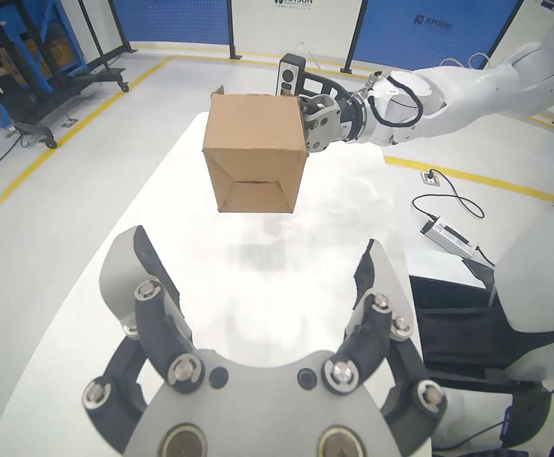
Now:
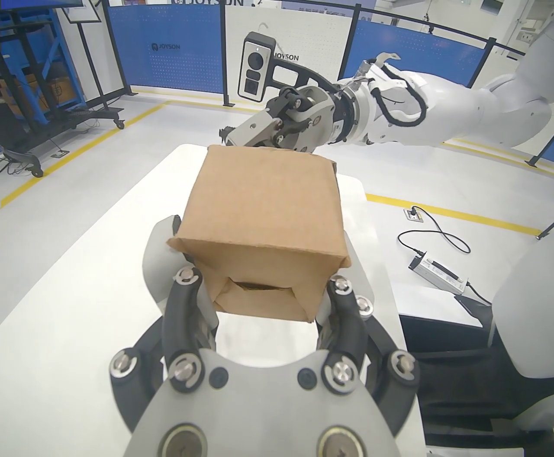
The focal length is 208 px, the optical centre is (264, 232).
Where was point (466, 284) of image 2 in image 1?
[476, 248]
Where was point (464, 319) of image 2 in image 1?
[469, 281]
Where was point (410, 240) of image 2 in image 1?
[424, 205]
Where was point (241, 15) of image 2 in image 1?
out of view
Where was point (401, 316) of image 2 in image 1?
[410, 277]
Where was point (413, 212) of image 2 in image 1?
[431, 175]
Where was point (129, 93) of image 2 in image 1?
[129, 50]
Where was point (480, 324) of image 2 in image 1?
[484, 286]
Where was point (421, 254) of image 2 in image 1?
[434, 219]
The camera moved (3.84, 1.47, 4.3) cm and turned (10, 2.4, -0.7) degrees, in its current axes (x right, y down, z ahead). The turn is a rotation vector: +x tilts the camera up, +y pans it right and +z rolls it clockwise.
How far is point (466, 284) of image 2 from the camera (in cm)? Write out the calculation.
In image 1: (476, 248)
Lens distortion: too large to triangulate
Depth ≈ 110.8 cm
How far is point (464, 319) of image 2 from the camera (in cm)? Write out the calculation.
In image 1: (469, 281)
Lens distortion: too large to triangulate
Depth ≈ 59.8 cm
